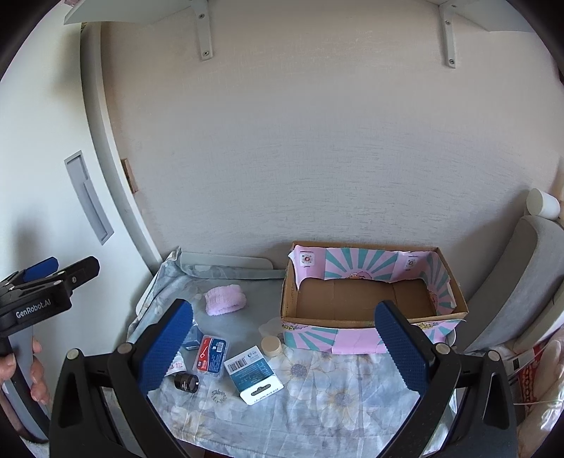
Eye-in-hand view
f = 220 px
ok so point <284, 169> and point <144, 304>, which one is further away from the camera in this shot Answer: The more distant is point <144, 304>.
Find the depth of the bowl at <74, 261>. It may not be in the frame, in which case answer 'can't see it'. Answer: can't see it
